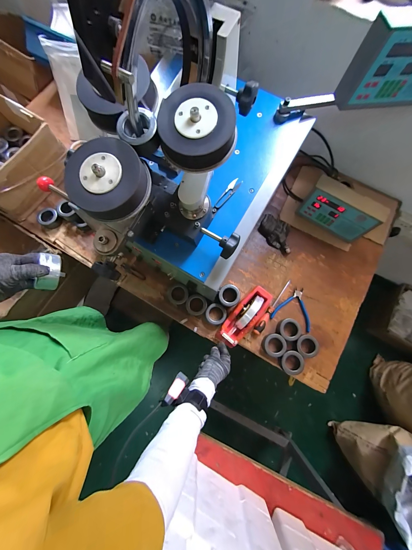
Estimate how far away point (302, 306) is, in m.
0.707
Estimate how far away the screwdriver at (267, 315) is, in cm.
69.8
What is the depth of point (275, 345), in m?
0.649
